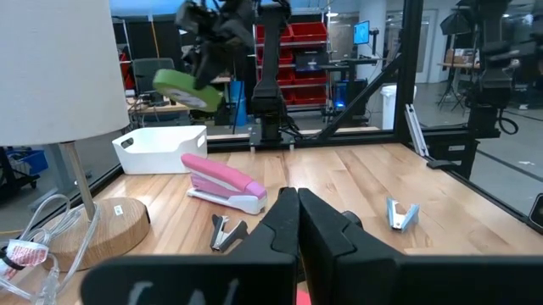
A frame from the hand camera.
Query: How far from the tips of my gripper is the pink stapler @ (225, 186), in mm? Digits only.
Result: 377
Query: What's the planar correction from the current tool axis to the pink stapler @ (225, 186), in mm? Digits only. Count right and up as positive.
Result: (-95, -157)
